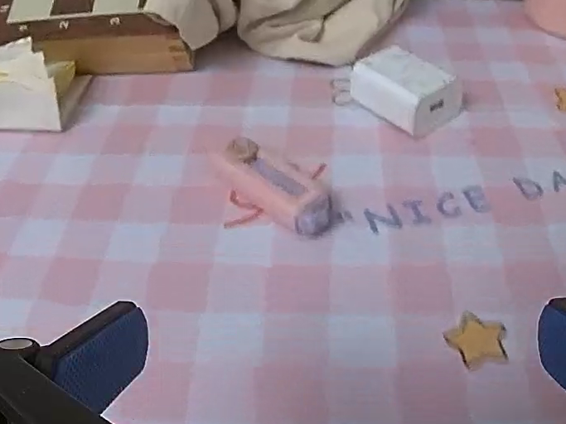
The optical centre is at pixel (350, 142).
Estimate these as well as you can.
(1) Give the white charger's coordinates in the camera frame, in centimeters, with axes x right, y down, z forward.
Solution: (3.5, -3.7, 34.3)
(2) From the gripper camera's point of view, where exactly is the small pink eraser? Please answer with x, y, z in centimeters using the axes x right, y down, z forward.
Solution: (-3.5, 1.2, 30.0)
